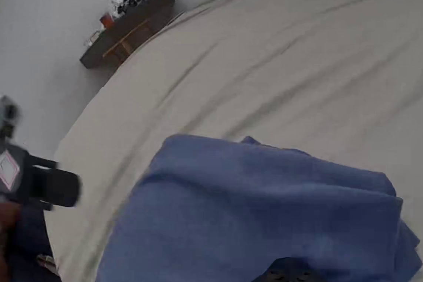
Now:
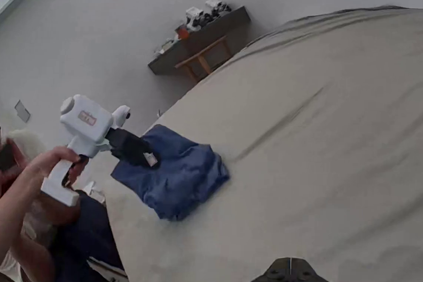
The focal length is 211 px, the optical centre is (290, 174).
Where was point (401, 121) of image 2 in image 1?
[259, 55]
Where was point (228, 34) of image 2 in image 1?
[151, 16]
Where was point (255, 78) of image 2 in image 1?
[159, 51]
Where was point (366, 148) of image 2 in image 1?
[217, 85]
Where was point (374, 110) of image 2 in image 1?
[238, 53]
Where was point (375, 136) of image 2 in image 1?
[229, 73]
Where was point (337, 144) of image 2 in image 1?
[195, 89]
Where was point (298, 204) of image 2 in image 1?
[152, 147]
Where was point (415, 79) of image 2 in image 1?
[291, 20]
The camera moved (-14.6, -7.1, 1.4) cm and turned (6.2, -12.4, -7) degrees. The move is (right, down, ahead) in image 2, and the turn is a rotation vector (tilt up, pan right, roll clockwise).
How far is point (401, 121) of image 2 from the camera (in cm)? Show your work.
Match in image 1: (259, 55)
Lens distortion: too large to triangulate
Estimated depth ≈ 31.5 cm
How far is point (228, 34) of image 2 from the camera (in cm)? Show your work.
Match in image 1: (151, 16)
Lens distortion: too large to triangulate
Estimated depth ≈ 128.6 cm
